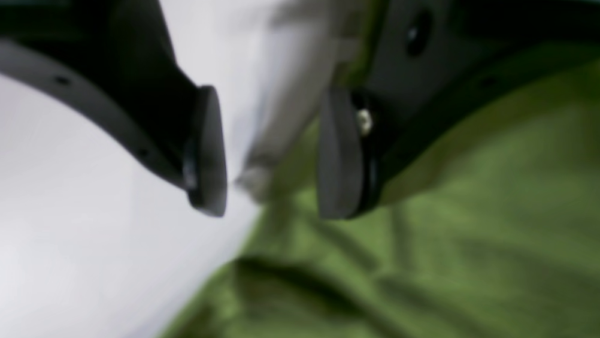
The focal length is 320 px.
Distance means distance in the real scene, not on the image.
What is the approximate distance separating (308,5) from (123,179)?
0.110 metres

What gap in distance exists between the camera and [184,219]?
0.123 meters

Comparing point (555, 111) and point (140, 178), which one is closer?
point (140, 178)

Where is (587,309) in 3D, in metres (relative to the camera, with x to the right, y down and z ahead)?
(0.120, 0.059, 0.143)

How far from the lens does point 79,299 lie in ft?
0.368

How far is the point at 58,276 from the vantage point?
0.112 m

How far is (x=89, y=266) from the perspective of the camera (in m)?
0.115

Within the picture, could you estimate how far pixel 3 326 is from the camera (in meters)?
0.106

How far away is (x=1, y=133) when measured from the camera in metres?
0.117

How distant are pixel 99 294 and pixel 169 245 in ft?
0.097

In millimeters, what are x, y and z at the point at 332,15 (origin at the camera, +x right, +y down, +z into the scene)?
(15, -70, 150)

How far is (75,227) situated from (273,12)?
0.121 m

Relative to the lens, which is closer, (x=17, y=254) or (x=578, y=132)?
(x=17, y=254)

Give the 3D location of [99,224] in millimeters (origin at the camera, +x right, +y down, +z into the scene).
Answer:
(-77, 21, 118)

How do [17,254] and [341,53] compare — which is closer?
[17,254]

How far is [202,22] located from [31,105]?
3.01 inches

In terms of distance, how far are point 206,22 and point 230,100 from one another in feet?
0.118

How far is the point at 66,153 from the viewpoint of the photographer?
0.120 m

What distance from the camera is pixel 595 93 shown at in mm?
163

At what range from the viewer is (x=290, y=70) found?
14.3 centimetres

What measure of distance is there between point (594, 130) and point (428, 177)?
0.280 feet
